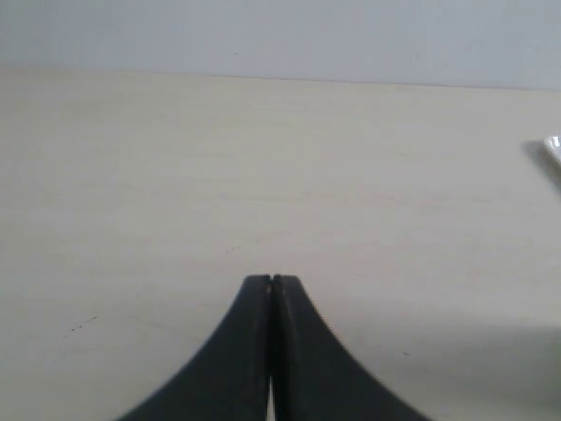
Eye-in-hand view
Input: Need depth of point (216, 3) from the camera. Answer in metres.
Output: About 0.565 metres from the camera.
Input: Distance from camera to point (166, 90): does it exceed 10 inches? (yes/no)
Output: yes
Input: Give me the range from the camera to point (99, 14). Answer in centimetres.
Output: It's about 57.5 centimetres away.
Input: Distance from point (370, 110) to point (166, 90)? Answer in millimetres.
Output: Around 261 millimetres, point to point.
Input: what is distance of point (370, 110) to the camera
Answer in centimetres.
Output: Depth: 57.3 centimetres.
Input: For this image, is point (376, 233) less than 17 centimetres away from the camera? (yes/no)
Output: no
